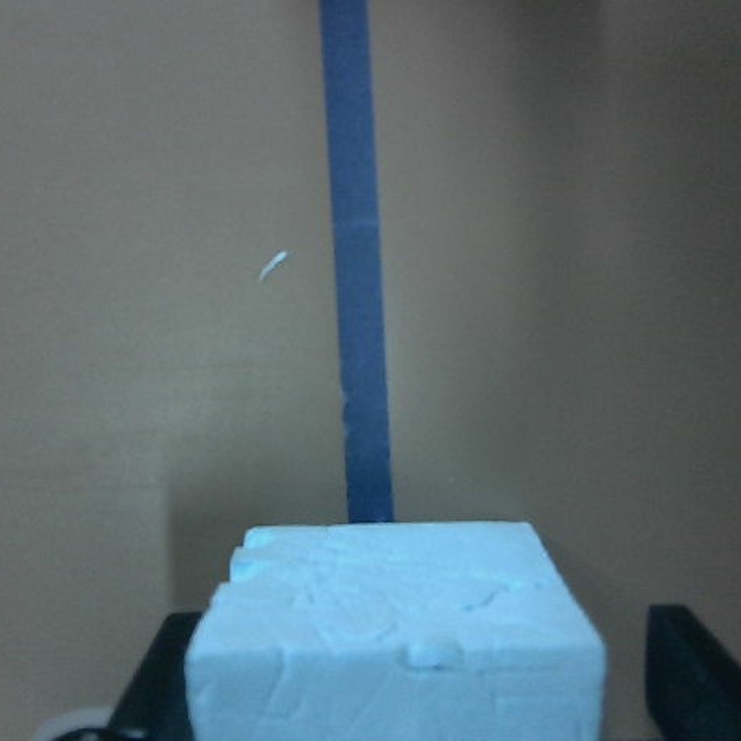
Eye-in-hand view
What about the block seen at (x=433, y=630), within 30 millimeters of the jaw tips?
nope
